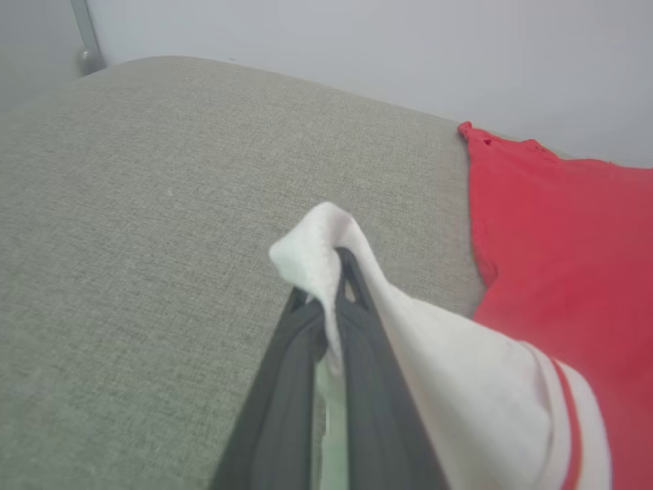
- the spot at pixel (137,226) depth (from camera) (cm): 18.9
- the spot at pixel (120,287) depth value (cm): 16.3
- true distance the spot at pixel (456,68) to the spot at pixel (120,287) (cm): 52.4
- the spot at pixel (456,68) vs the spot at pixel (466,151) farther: spot at pixel (456,68)
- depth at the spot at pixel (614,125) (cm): 47.0
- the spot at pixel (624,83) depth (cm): 43.2
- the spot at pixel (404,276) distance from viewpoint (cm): 18.5
